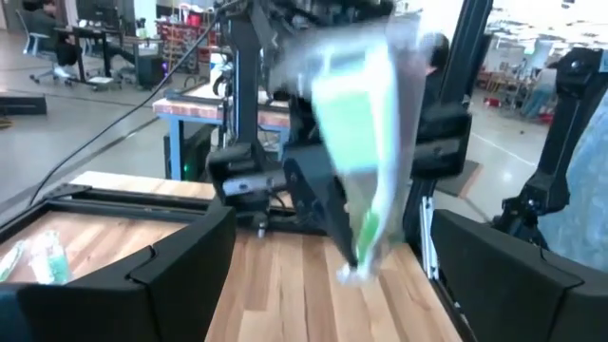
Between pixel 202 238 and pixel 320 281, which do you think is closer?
pixel 202 238

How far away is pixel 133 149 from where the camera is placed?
314.5 centimetres

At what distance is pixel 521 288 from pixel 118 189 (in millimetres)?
773

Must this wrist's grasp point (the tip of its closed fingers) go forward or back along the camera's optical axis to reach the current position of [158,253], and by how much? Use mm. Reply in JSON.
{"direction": "back", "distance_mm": 37}

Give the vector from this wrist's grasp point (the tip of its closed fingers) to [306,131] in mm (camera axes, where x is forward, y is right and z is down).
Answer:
(107, -10, -49)

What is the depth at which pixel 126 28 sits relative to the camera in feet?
15.49

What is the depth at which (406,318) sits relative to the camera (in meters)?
0.46

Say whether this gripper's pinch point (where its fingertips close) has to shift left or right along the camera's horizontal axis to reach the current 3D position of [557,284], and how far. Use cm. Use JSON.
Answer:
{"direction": "right", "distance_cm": 3.9}

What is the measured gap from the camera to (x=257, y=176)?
0.731 ft

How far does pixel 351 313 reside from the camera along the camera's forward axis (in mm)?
460

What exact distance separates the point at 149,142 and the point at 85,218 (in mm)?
3138

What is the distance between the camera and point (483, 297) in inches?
3.17

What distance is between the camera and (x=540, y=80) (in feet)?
14.57

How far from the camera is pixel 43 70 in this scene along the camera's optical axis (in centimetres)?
464.2

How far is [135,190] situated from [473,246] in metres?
0.75

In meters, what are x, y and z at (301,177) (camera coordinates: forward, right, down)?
(0.200, -0.003, 0.002)

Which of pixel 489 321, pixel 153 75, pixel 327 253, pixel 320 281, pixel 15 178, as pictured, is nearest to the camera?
pixel 489 321

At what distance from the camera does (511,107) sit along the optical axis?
4690 mm

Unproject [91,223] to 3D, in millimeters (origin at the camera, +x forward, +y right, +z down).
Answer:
(581, -408, 95)

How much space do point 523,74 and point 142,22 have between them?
5838mm

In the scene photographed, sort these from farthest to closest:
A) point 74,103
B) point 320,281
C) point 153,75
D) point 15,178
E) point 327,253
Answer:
point 153,75 → point 74,103 → point 15,178 → point 327,253 → point 320,281

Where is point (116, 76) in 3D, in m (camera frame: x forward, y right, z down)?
(5.071, -3.151, -1.621)

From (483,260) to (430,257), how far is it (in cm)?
54.2

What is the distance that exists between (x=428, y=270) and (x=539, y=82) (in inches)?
206.95

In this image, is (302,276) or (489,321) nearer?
(489,321)

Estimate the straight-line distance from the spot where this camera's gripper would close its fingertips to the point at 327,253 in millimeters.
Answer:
501

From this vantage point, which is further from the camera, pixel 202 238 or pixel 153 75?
pixel 153 75
